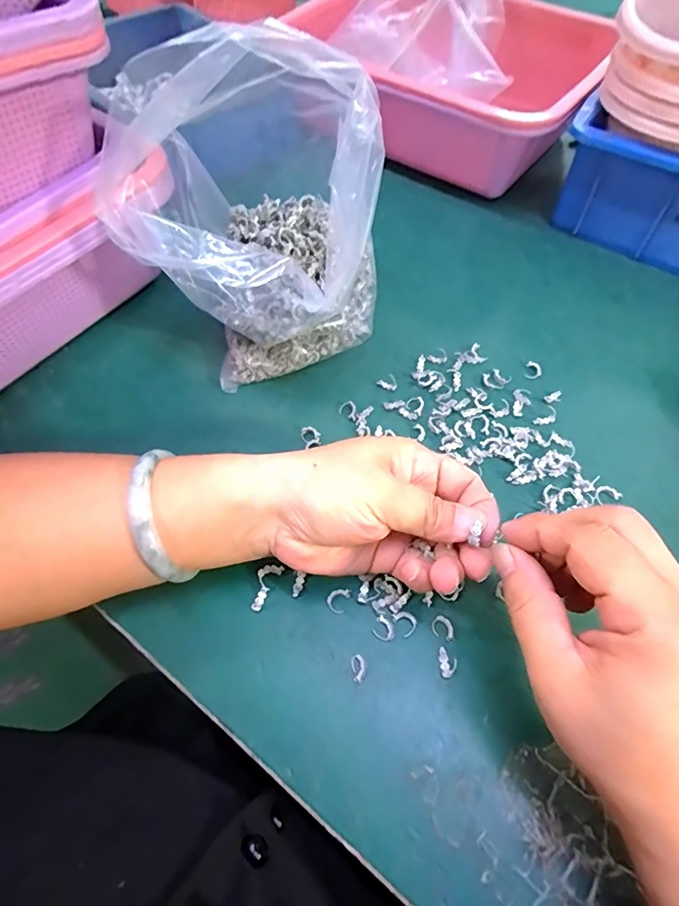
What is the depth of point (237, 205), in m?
0.24
